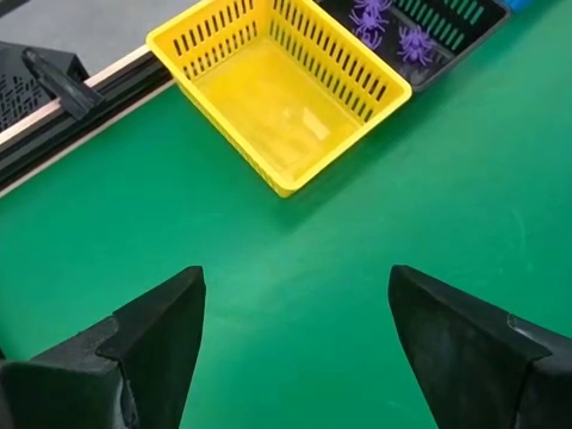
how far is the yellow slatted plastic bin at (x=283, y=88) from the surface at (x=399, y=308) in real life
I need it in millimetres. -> ~245 millimeters
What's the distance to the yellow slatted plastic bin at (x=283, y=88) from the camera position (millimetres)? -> ~310 millimeters
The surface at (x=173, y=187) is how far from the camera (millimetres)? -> ~282 millimeters
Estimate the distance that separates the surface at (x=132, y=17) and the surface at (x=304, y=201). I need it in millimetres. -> ~1249 millimeters
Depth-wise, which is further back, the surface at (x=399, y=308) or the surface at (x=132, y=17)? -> the surface at (x=132, y=17)
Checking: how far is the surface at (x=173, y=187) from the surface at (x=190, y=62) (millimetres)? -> ~95 millimeters
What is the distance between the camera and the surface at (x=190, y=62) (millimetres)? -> ~285 millimeters
